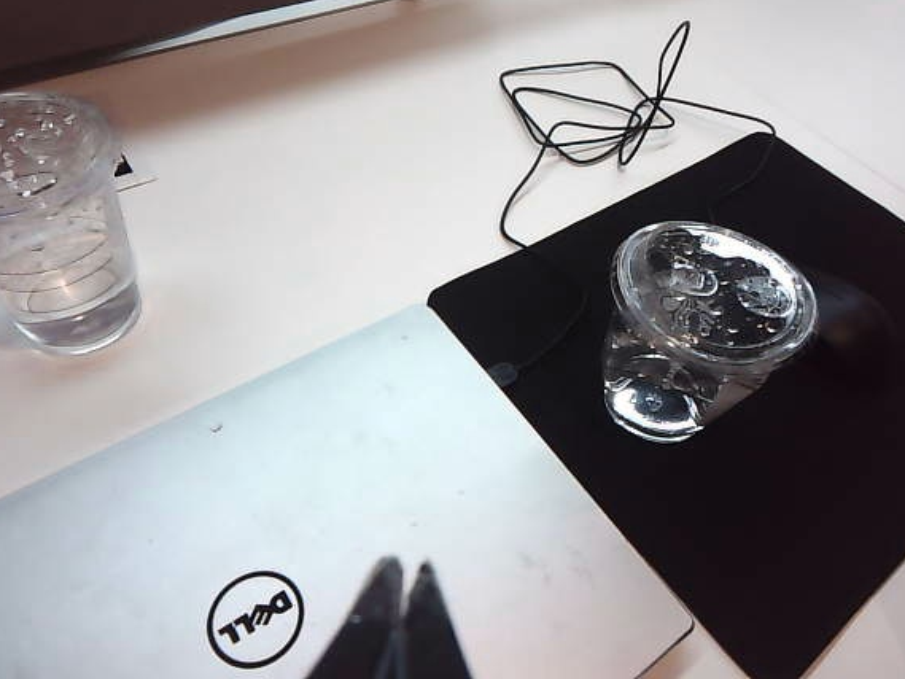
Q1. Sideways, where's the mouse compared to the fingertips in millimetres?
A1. right by 239 mm

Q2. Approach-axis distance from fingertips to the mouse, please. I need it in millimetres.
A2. 318 mm

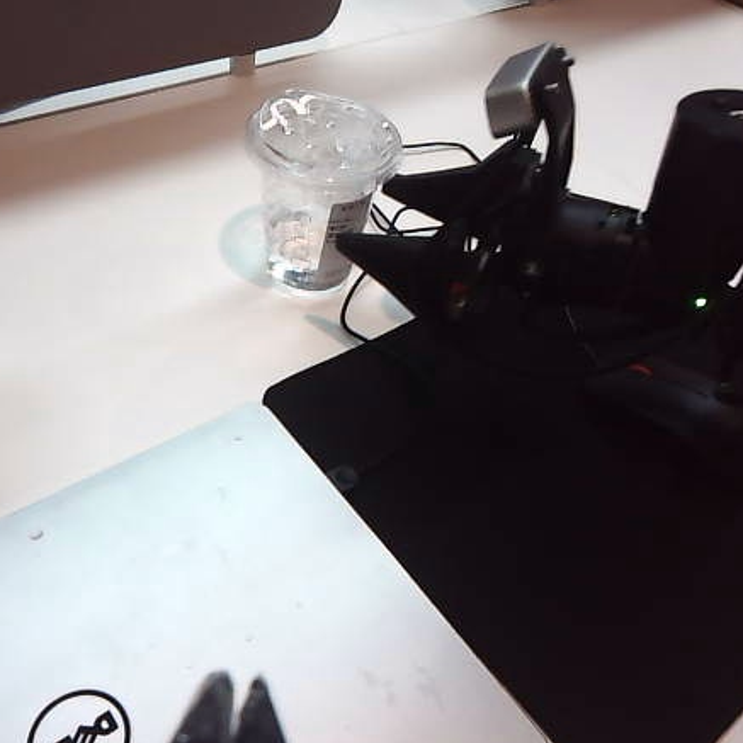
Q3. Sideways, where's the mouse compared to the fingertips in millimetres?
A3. right by 240 mm

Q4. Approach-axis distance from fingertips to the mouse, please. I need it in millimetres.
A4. 317 mm

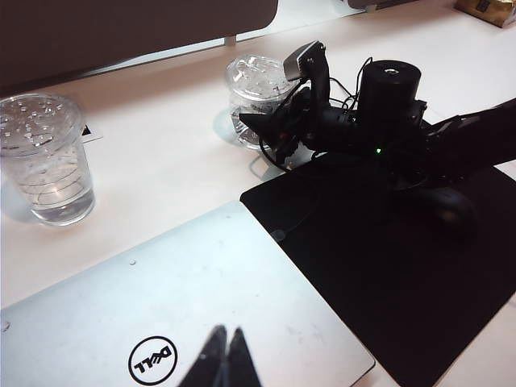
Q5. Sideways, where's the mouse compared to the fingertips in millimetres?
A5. right by 229 mm

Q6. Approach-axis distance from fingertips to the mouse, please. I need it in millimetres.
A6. 323 mm

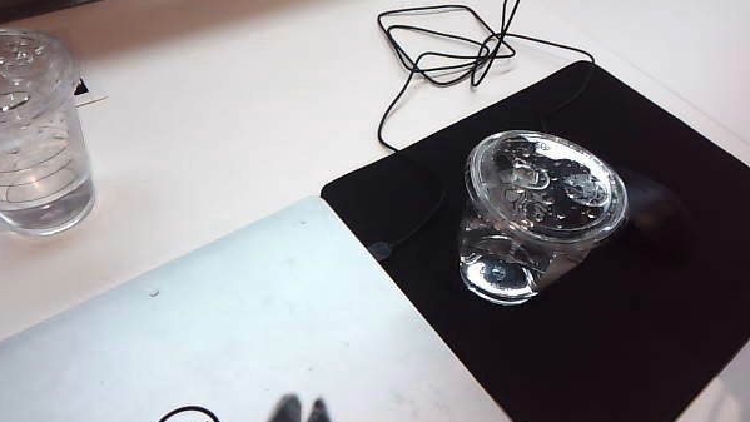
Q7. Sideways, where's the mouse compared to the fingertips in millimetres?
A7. right by 241 mm

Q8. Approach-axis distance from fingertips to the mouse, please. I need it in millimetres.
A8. 315 mm

